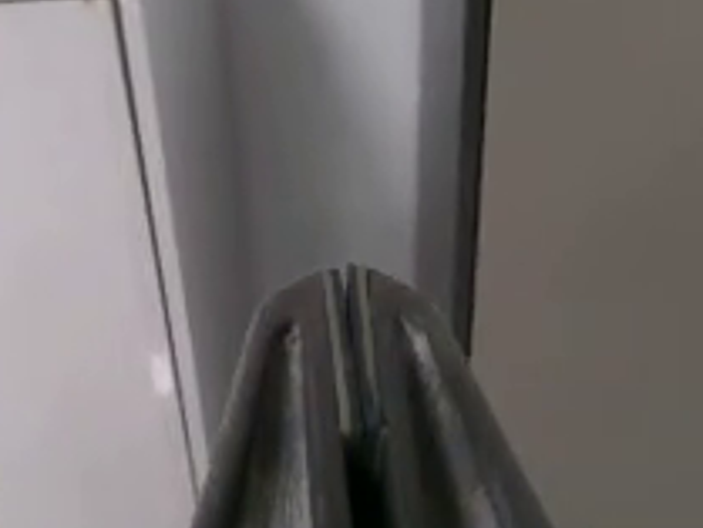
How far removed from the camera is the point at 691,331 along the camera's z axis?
76.5cm

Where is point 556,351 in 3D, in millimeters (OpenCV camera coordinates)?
(139, 61, 766)

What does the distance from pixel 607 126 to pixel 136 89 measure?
262mm

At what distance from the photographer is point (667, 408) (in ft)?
2.68

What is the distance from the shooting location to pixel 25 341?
28.85 inches

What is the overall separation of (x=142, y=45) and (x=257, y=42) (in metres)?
0.37

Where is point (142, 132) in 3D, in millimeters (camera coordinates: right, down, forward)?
(-116, -72, 618)

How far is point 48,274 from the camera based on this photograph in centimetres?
68.9

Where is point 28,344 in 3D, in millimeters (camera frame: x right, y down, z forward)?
(-219, 55, 735)

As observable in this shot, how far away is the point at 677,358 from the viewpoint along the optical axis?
0.78m

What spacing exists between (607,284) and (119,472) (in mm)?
385

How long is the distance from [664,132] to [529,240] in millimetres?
100

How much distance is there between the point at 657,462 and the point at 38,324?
47.7cm

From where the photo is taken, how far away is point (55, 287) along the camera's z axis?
2.283 feet

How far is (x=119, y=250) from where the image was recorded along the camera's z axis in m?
0.67

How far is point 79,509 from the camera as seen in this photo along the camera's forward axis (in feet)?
2.79

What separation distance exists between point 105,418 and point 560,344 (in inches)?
12.74

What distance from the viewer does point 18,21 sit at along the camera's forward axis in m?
0.57
